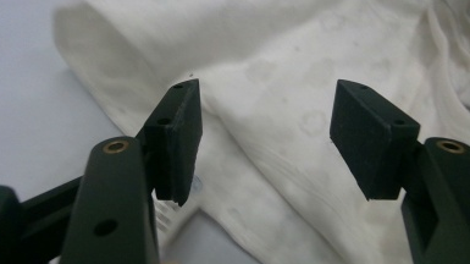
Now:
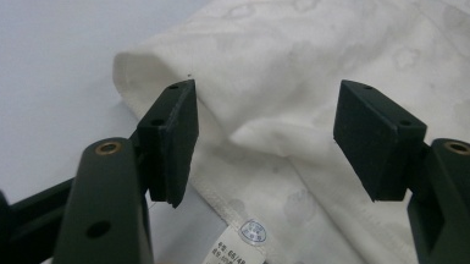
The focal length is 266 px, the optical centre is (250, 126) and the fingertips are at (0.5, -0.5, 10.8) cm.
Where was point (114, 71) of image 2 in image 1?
[54, 30]
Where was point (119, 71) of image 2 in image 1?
[60, 31]
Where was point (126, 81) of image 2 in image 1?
[69, 44]
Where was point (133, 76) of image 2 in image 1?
[76, 38]
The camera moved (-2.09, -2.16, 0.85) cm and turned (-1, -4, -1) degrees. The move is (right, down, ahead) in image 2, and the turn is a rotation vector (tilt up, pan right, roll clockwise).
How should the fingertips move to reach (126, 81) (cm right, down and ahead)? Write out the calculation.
Same point in image 1: (69, 44)
Lens distortion: small
Without the rotation = (69, 44) rotated by (1, 4, 1) degrees = (95, 40)
Parallax in y = 40 − 81 = -41 px
Pixels from centre = 40 − 126 = -86 px
Depth = (focal length × move down − pixels from centre × move ahead) / parallax = (266 × (-2.16) − (-86) × 0.85) / (-41) = (-574.56 − (-73.1)) / (-41) = -501.46 / (-41) = 12.2 cm
Right of the camera = (x − centre x) × depth / focal length = (126 − 250) × 12.2 / 266 = -5.7 cm
Down from the camera = (y − centre y) × depth / focal length = (81 − 126) × 12.2 / 266 = -2.1 cm
From the fingertips = (right, down, depth) − fingertips = (-5.7, -2.1, 12.2) − (0.5, -0.5, 10.8) = (-6.2, -1.6, 1.4) cm
Between the fingers? no
